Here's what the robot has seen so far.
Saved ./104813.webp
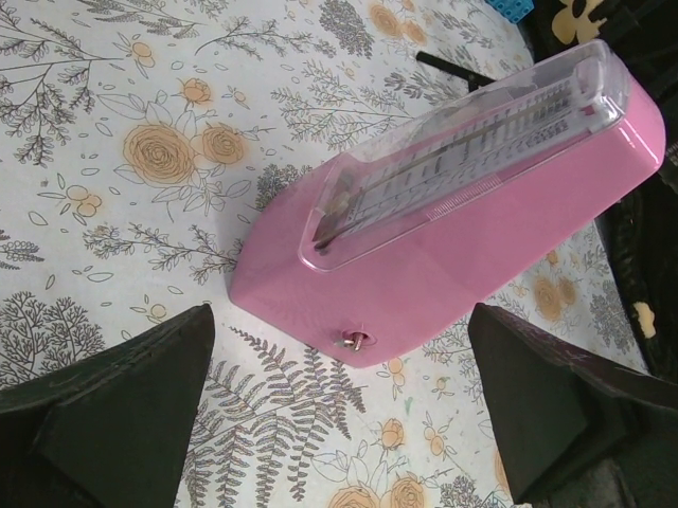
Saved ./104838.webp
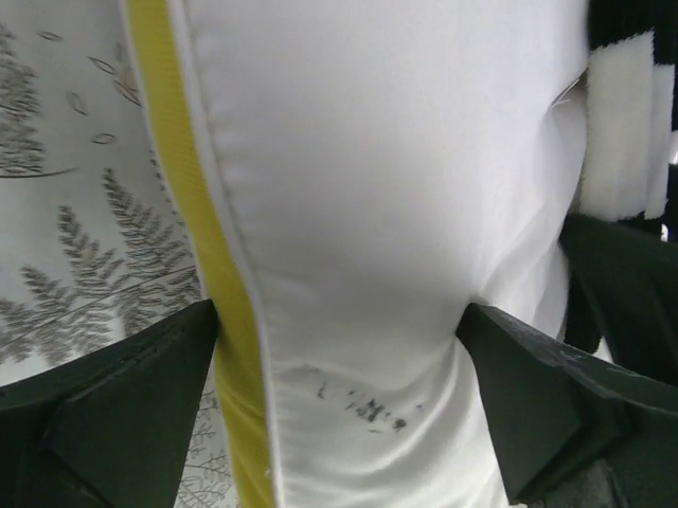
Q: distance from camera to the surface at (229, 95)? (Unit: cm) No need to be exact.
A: 10 cm.
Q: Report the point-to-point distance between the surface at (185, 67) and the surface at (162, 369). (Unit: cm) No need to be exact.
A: 7 cm.
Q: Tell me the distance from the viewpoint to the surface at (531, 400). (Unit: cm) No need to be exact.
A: 10 cm.
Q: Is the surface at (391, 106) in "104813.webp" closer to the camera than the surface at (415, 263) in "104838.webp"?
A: No.
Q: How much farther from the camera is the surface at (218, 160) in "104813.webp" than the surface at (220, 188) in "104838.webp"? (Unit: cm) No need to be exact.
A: 18 cm.
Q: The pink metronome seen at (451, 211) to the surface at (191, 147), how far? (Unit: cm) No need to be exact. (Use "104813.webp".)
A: 18 cm.
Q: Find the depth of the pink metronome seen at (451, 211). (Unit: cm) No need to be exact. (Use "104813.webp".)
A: 17 cm.
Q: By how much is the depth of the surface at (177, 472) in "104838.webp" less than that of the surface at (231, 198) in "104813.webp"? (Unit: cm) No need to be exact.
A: 16 cm.
